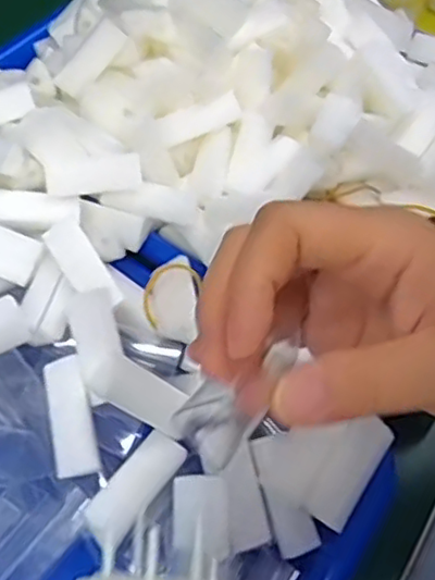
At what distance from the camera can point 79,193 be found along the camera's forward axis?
0.33 metres

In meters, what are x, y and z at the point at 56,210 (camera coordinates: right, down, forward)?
(-0.077, -0.038, 0.323)

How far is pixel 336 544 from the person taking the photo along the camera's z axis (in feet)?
0.94

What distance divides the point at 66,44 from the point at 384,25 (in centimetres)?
18.6

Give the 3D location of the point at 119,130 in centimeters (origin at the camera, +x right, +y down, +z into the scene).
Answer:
(-5.1, -8.3, 34.3)

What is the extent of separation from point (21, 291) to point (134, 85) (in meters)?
0.13

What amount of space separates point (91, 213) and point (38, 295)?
0.05 meters

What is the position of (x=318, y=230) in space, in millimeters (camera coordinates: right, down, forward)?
(30, -18, 202)

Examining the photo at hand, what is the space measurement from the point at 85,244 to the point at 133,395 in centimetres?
7.2

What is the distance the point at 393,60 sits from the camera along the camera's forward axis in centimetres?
38.2

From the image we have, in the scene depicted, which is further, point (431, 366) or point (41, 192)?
point (41, 192)

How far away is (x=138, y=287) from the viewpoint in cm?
32.7

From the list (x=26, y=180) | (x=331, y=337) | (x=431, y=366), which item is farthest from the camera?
(x=26, y=180)

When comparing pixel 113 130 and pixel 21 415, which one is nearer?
pixel 21 415

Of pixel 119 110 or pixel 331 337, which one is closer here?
pixel 331 337

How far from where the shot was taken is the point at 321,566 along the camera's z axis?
28.2 cm

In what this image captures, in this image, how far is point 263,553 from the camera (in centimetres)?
27.8

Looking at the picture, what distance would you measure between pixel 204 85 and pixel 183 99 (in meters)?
0.01

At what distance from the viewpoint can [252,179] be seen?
357 mm

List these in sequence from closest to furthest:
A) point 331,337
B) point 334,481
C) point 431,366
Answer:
point 431,366 < point 331,337 < point 334,481

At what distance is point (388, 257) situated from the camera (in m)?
0.21

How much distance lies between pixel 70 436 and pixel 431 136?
0.25 meters

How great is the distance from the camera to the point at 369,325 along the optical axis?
9.50 inches
